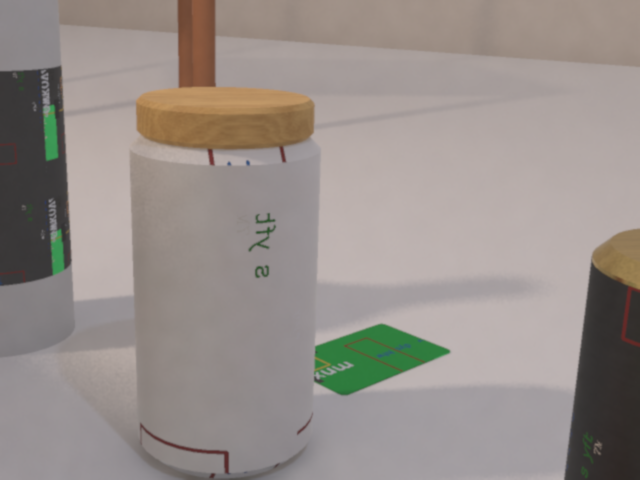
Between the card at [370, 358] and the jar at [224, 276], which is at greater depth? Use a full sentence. Out of the card at [370, 358] and the jar at [224, 276], the one further from the camera is the card.
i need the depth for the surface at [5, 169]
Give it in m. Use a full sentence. The surface at [5, 169] has a depth from the camera of 0.437 m.
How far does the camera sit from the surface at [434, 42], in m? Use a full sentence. The camera sees the surface at [434, 42] at a depth of 2.812 m.
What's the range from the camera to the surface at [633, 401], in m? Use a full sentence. The z-distance from the camera to the surface at [633, 401] is 0.209 m.
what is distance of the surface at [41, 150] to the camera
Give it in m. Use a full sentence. From the viewpoint of this photo, the surface at [41, 150] is 0.448 m away.
